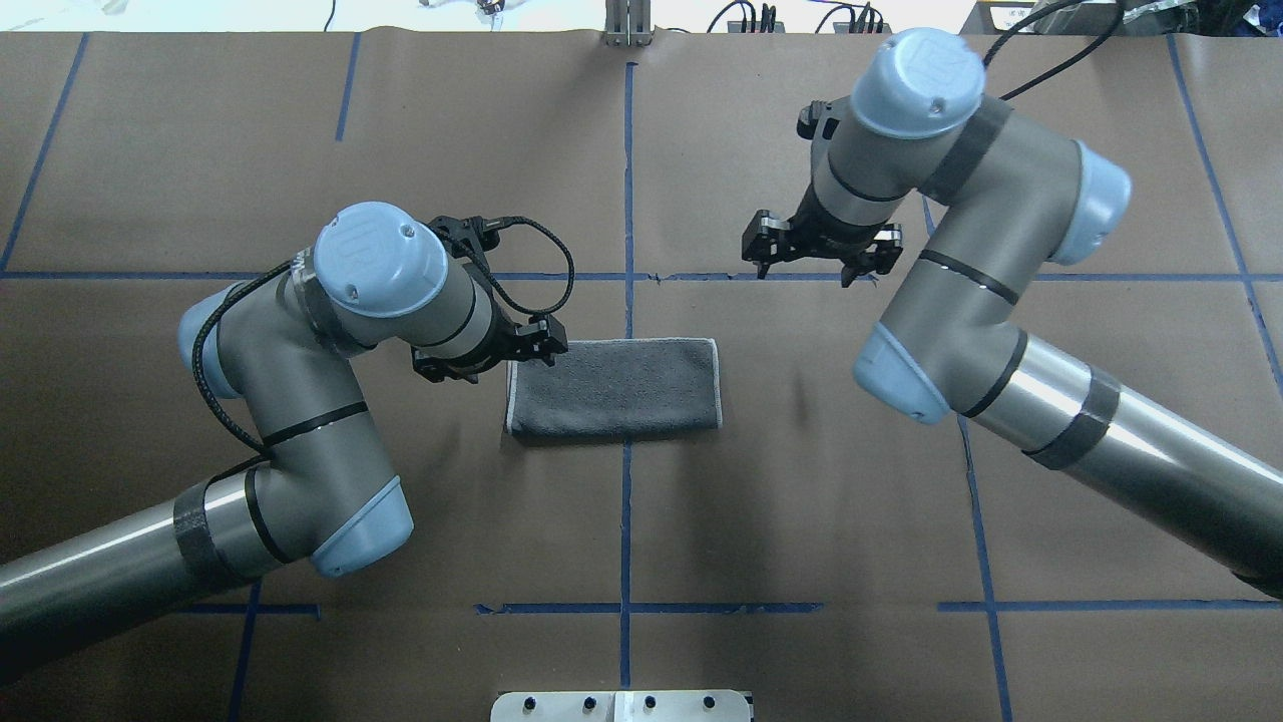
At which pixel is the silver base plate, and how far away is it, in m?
(511, 705), 0.709 m
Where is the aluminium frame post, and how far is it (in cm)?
(627, 22), 99.1 cm
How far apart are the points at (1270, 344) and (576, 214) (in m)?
0.884
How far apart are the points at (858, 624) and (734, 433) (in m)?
0.244
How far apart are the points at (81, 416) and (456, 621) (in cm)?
51.3
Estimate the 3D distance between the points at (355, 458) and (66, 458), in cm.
55.0
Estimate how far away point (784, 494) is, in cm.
79.8
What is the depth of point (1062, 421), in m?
0.474
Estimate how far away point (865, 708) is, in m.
0.723
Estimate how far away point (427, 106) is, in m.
0.988
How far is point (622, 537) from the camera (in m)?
0.783
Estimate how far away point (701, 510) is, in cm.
79.4
